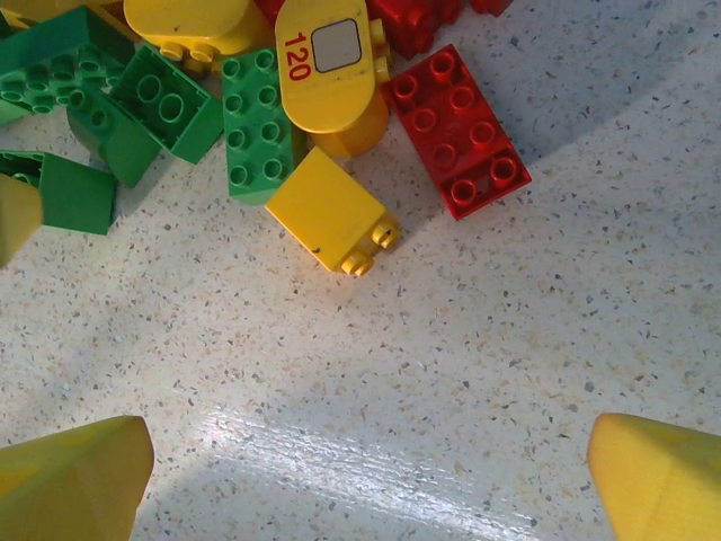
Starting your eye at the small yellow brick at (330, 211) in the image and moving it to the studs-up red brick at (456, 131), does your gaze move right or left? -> Right.
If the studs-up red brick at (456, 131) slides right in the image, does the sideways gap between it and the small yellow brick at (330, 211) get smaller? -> No.
